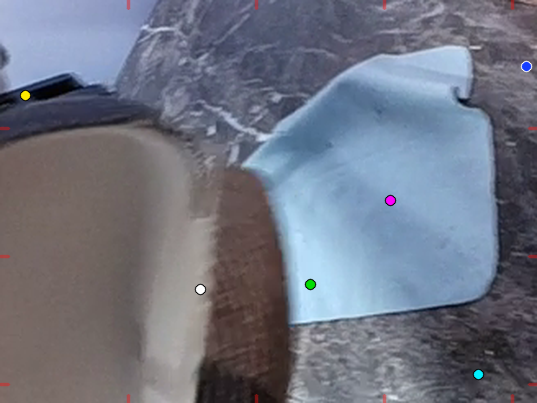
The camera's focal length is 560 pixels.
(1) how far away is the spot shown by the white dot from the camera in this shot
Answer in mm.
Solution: It's about 93 mm away.
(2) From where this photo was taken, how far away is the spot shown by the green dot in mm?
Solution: Approximately 250 mm.
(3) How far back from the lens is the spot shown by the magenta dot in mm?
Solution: Close to 228 mm.
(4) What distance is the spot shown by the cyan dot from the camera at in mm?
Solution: Close to 168 mm.
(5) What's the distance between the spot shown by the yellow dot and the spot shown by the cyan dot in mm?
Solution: Approximately 173 mm.
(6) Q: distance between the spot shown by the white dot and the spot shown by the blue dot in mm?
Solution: Estimated: 162 mm.
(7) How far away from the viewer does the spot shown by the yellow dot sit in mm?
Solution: About 169 mm.
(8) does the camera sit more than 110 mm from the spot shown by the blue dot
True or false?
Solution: True
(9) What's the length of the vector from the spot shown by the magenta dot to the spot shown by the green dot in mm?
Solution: My estimate is 54 mm.
